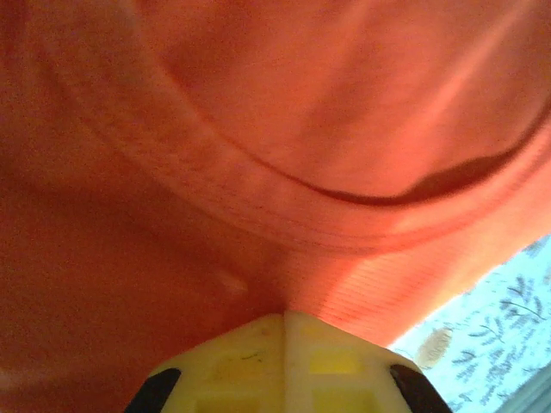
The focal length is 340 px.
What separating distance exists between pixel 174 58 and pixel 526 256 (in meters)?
0.235

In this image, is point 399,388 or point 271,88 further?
point 271,88

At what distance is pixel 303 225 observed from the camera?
98 mm

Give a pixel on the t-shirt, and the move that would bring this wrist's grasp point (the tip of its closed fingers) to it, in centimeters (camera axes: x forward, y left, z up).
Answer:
(258, 129), offset (-0.2, 0.7, 5.6)

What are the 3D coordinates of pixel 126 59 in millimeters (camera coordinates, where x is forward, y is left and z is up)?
(74, 34, 33)

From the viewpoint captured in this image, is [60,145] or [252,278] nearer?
[60,145]

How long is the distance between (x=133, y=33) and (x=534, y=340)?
0.326 metres

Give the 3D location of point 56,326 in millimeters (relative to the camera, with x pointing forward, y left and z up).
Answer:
(83, 56, -30)

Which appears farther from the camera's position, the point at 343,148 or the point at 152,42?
the point at 343,148

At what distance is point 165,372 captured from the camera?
63 millimetres

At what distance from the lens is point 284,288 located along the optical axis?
10.1 cm

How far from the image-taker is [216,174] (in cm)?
8.8

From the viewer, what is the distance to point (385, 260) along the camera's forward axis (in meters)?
0.109

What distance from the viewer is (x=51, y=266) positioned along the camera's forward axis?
81mm

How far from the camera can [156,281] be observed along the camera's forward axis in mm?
91

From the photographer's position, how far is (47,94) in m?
0.072

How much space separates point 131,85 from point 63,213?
0.116 feet

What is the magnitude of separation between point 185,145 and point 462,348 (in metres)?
0.206
